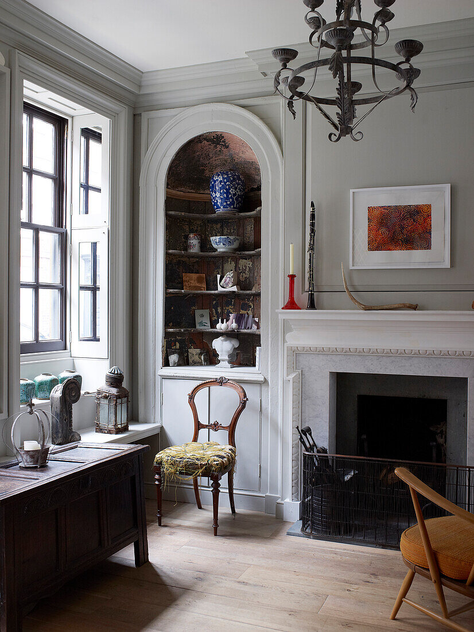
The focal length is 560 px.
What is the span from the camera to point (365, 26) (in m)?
1.94

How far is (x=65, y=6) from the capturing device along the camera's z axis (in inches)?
133

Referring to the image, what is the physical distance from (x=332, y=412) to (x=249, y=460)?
0.74 m

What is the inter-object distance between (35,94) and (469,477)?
382 cm

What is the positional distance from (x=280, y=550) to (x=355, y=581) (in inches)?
22.2

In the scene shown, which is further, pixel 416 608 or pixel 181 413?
pixel 181 413

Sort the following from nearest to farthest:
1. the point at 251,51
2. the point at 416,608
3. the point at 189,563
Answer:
the point at 416,608, the point at 189,563, the point at 251,51

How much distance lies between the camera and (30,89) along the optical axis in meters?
3.87

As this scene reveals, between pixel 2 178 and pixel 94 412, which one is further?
pixel 94 412

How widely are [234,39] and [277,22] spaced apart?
0.37 metres

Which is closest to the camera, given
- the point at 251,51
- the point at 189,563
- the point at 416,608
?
the point at 416,608

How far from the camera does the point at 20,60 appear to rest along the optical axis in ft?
11.4

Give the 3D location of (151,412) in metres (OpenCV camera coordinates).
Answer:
(-0.69, 0.78, 4.54)

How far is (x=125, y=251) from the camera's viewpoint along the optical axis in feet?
14.8

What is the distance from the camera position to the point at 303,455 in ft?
12.2

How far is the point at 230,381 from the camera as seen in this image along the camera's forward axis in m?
4.21

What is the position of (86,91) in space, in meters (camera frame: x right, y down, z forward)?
(-1.08, -1.62, 4.05)

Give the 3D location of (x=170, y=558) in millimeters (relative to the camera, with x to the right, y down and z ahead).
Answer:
(-396, 1450, 3371)

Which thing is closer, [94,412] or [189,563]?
[189,563]

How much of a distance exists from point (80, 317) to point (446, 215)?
9.10 feet

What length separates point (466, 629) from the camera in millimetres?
2498

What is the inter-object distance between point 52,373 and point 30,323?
16.5 inches

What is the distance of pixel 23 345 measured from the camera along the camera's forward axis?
13.3 feet
